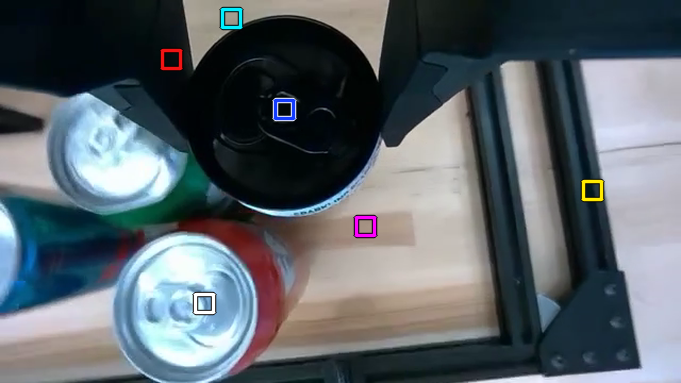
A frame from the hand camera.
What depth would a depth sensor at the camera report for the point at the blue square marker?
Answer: 9.3 cm
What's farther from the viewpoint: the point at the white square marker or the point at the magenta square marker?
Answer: the point at the magenta square marker
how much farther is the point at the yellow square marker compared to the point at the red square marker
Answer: 15.3 cm
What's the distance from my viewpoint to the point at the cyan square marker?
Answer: 27.6 cm
